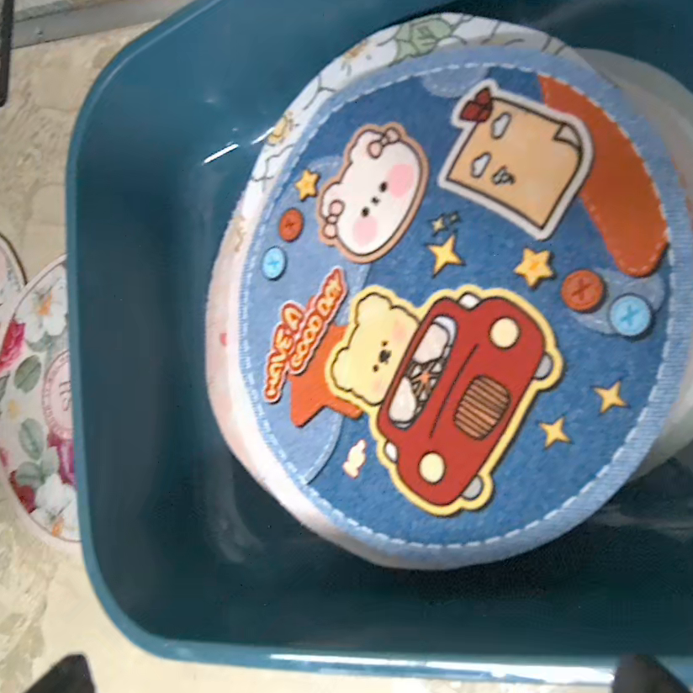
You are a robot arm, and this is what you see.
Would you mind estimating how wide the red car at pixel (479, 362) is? roughly 0.049 meters
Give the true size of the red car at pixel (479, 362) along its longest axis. Around 0.079 meters long.
